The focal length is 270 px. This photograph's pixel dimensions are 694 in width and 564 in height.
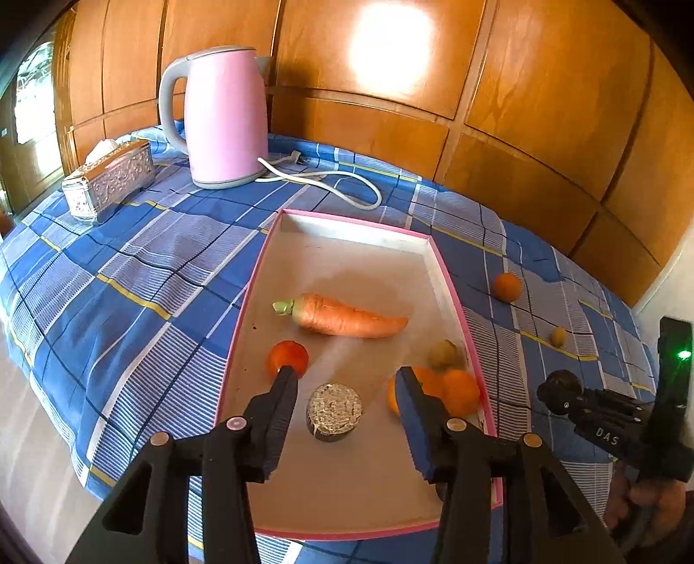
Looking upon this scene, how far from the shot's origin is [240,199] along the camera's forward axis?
0.358m

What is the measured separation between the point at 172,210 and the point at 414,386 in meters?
0.405

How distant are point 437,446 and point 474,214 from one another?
1.564 feet

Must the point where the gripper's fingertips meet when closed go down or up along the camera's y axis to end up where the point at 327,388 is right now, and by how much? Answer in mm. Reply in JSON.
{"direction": "down", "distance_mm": 20}

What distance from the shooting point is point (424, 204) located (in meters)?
0.431

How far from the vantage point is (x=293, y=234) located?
305mm

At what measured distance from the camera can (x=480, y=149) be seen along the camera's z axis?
41.2cm

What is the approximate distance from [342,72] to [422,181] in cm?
27.8

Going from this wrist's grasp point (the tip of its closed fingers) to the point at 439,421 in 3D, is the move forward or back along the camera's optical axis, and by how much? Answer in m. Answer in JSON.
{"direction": "back", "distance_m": 0.052}

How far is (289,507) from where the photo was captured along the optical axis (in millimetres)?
128

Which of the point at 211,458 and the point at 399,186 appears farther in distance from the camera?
the point at 399,186

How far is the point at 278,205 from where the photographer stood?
1.168ft

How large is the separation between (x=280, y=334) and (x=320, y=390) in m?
0.072

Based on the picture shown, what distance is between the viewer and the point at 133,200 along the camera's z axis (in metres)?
0.342

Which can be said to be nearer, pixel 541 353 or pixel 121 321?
pixel 121 321

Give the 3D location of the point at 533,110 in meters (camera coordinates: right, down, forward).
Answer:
(0.356, -0.361, 0.307)

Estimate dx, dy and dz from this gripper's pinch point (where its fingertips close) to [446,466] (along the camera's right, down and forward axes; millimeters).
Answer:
(30, 12, -69)

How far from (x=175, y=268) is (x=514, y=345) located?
1.297 feet

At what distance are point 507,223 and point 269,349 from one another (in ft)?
1.698

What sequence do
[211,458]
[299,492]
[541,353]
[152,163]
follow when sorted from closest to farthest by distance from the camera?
[211,458] < [299,492] < [541,353] < [152,163]

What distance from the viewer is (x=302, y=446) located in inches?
6.26

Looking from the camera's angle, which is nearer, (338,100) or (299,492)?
(299,492)

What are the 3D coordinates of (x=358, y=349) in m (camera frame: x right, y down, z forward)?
(0.011, 0.040, 0.221)

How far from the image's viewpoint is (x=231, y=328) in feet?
0.711

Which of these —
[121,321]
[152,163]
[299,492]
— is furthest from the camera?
[152,163]

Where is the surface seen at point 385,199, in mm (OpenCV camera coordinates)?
(67, -168, 413)

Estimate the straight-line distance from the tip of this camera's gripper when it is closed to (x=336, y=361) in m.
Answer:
0.080
